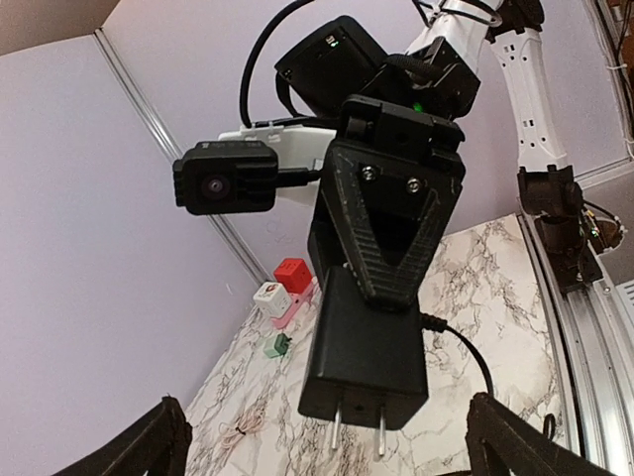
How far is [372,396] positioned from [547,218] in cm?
46.3

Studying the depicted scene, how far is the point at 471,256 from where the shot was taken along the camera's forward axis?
1.903ft

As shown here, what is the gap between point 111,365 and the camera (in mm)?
561

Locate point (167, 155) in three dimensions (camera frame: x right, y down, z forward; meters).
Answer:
(-0.432, -0.249, 0.843)

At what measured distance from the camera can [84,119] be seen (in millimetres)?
647

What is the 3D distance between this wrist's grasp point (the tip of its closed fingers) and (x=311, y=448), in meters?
0.39

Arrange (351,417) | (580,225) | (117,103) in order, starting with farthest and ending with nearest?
(117,103)
(580,225)
(351,417)

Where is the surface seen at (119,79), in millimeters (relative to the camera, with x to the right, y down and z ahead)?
(-578, -468, 751)

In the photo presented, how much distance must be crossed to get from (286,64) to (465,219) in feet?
1.97

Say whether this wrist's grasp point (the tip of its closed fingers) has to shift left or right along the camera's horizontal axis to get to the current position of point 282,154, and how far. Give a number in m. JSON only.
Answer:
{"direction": "left", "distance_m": 0.023}

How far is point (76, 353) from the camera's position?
1.670 feet

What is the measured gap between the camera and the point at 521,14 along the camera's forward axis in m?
0.30

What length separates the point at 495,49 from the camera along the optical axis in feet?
1.17

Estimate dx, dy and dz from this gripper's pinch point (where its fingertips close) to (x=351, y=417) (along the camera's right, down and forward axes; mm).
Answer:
(8, 2, 4)

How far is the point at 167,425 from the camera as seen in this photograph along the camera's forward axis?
8.1 cm

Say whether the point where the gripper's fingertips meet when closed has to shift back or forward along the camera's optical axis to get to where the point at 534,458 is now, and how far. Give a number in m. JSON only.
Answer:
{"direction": "back", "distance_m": 0.039}

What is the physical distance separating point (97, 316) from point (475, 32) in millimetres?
776

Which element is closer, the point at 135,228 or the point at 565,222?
the point at 565,222

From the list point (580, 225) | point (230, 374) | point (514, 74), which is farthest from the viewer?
point (230, 374)

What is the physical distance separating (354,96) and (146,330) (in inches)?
27.39

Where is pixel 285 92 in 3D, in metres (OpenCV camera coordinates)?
(-0.029, -0.119, 0.242)

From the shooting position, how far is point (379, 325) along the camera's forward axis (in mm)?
101

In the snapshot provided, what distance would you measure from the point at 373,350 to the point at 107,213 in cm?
76.4

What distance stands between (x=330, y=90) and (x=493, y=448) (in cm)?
21.7

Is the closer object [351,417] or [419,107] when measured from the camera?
[351,417]

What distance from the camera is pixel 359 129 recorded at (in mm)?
159

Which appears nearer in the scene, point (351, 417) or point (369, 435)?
point (351, 417)
